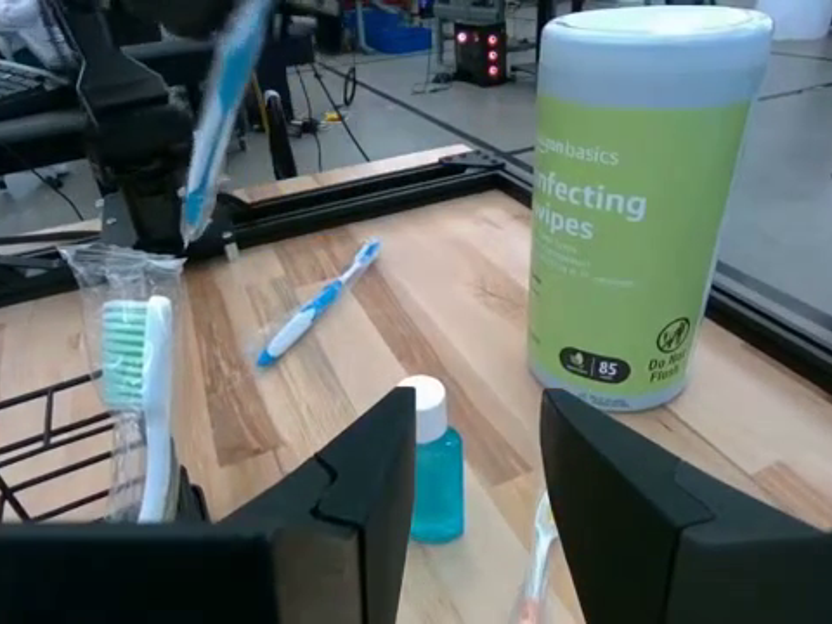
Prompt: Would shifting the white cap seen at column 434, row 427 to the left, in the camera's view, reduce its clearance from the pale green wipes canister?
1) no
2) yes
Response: 1) no

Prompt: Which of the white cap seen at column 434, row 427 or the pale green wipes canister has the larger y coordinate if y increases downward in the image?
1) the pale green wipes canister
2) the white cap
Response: 2) the white cap

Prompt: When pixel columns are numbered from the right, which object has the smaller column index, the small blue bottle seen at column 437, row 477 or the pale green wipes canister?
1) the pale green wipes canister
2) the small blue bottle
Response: 1) the pale green wipes canister

